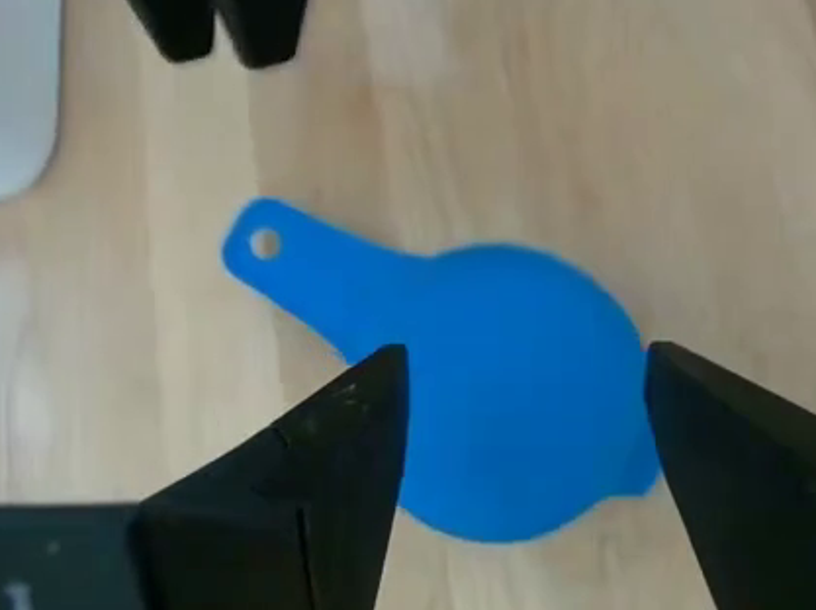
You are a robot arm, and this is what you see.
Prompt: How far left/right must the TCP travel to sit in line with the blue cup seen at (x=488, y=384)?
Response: Probably 0.3 in left.

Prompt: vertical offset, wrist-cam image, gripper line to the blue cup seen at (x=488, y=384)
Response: Offset is 0.7 in down.

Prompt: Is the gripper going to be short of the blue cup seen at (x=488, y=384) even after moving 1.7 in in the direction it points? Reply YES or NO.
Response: NO

